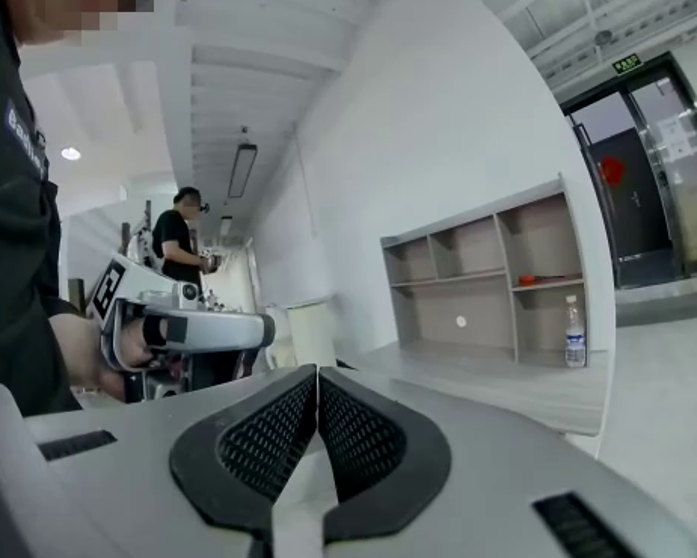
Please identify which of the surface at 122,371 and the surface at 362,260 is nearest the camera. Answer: surface at 122,371
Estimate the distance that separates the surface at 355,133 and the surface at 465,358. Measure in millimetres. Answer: 1462
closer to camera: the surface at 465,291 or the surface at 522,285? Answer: surface at 522,285
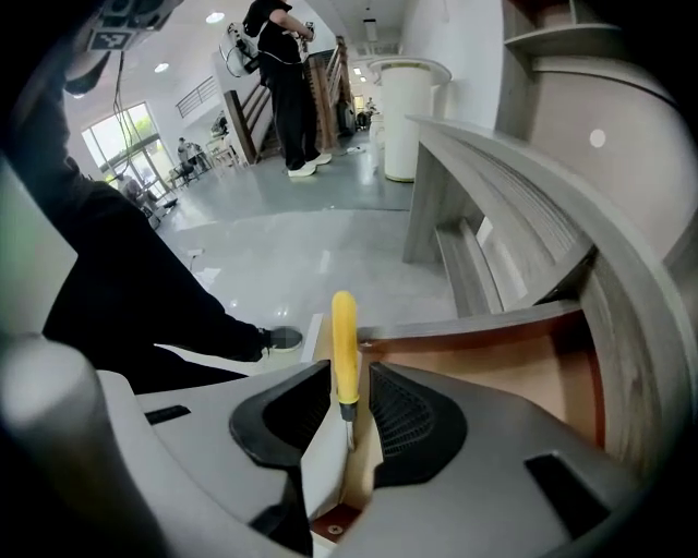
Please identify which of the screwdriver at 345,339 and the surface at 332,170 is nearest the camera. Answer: screwdriver at 345,339
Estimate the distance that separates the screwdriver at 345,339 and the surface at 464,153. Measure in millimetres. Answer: 300
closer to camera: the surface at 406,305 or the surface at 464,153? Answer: surface at 464,153
